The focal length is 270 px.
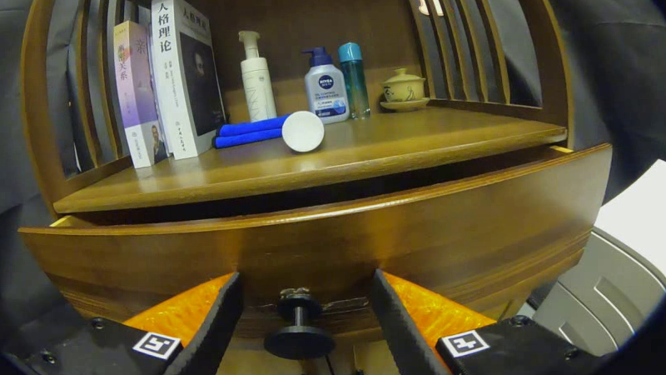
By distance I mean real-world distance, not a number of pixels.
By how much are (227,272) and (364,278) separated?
0.253 ft

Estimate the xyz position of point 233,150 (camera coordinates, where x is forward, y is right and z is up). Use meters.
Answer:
(0.312, -0.120, 0.051)

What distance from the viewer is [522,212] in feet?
0.481

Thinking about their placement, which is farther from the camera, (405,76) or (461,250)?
(405,76)

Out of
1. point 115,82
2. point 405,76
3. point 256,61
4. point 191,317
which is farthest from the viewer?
point 405,76

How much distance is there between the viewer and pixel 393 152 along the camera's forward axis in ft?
0.636

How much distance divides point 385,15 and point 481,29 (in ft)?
0.760

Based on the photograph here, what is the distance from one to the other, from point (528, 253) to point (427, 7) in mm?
460

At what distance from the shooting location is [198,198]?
0.179 m

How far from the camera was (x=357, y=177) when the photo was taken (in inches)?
7.12

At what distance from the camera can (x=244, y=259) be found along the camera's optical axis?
0.137m

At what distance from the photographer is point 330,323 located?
0.155 m

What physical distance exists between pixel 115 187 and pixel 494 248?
33.6cm

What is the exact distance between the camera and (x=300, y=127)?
0.741ft

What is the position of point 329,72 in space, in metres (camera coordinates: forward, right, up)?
(0.379, -0.003, 0.200)

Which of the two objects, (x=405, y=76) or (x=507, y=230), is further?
(x=405, y=76)

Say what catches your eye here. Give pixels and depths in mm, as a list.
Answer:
- counter [355, 163]: 182 mm
- blue-and-white pump bottle [325, 88]: 387 mm
- white round cap [303, 131]: 226 mm
- saucer [406, 105]: 421 mm
- blue roll [255, 136]: 344 mm
- white pump bottle [257, 80]: 380 mm

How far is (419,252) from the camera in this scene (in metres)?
0.146
